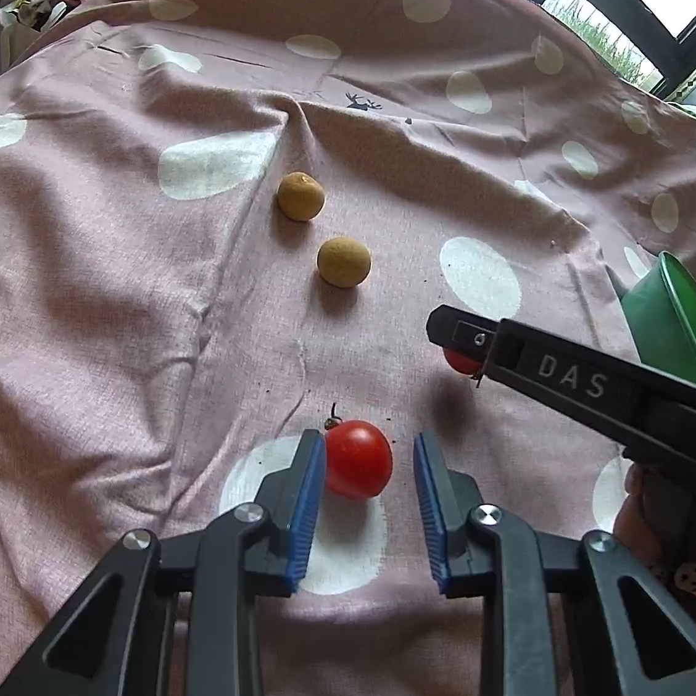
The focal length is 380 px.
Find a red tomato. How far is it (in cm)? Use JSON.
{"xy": [358, 459], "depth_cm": 11.4}
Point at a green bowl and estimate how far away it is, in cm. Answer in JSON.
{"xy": [668, 323], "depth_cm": 20.8}
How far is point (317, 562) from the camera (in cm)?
11.7
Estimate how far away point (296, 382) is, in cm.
15.6
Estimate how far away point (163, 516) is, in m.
0.088
